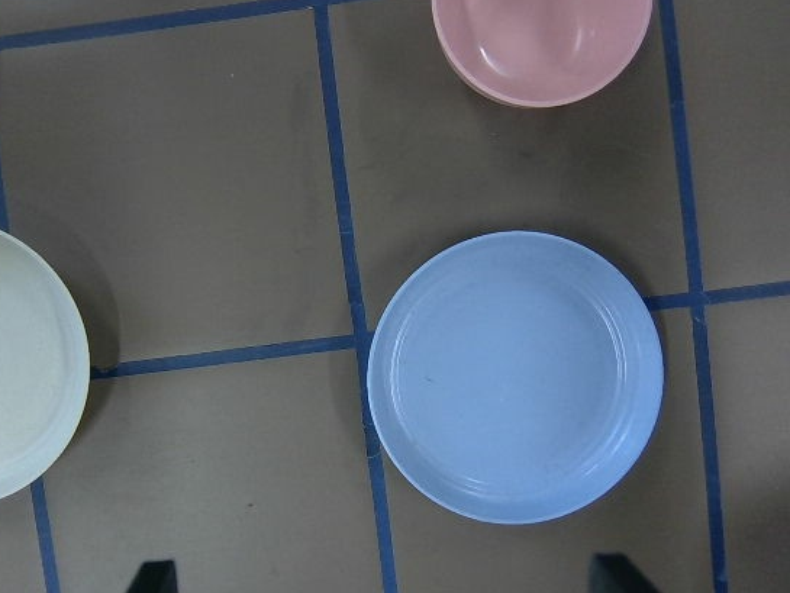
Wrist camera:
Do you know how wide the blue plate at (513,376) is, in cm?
20.2 cm wide.

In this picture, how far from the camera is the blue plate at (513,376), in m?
Its depth is about 0.477 m.

